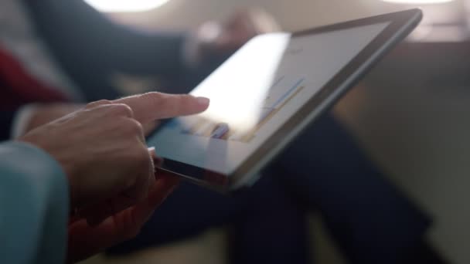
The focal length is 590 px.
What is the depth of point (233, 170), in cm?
37.2
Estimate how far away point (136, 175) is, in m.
0.388
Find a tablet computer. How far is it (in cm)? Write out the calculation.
Location: (272, 97)
Edges: (163, 169), (418, 9)
Span in the image = √((418 - 163)² + (169 - 9)²) = 301 px
True span ≈ 22.0 cm
Distance = focal length · true span / span in the image = 590 · 22.0 / 301 = 43.1 cm
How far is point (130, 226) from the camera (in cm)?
48.7
